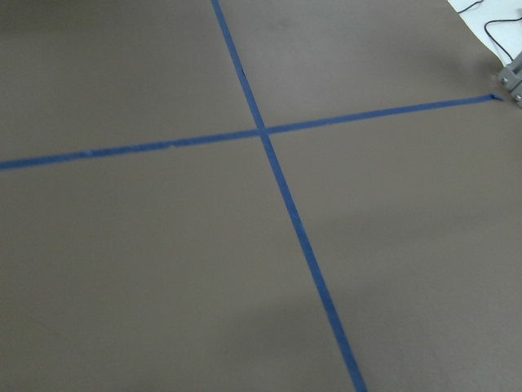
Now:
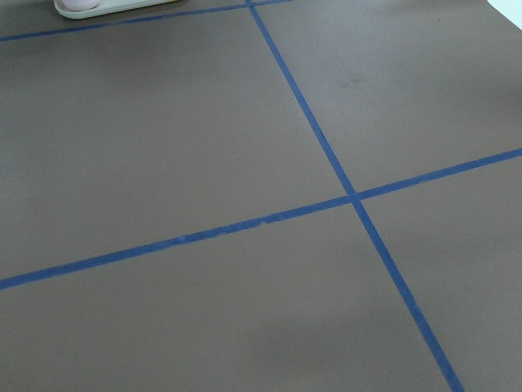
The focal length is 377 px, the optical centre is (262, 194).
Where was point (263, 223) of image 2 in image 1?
[172, 146]
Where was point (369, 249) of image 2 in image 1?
[269, 178]
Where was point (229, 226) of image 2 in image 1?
[137, 146]
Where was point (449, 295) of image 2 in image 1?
[332, 221]
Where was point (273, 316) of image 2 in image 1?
[169, 228]
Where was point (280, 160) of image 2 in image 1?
[197, 90]
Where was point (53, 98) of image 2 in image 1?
out of view
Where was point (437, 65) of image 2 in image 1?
[363, 20]
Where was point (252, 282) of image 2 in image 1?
[153, 198]
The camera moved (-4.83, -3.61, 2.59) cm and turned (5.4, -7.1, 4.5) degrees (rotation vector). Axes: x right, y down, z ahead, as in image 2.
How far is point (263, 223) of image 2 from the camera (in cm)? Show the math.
In image 1: (172, 146)
Lens distortion: small
Without the rotation = (172, 146) rotated by (-5.4, 7.1, -4.5) degrees = (219, 188)
Parallax in x = 219 - 263 = -44 px
Pixels from centre = 219 - 262 = -43 px
Depth = (focal length * move right - pixels from centre * move ahead) / parallax = (377 * (-4.83) - (-43) * 2.59) / (-44) = (-1820.91 - (-111.37)) / (-44) = -1709.54 / (-44) = 38.9 cm
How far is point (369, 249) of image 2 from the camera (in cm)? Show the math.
In image 1: (269, 178)
Lens distortion: small
Without the rotation = (269, 178) rotated by (-5.4, 7.1, -4.5) degrees = (316, 211)
Parallax in x = 316 - 369 = -53 px
Pixels from centre = 316 - 262 = 54 px
Depth = (focal length * move right - pixels from centre * move ahead) / parallax = (377 * (-4.83) - 54 * 2.59) / (-53) = (-1820.91 - 139.86) / (-53) = -1960.77 / (-53) = 37.0 cm
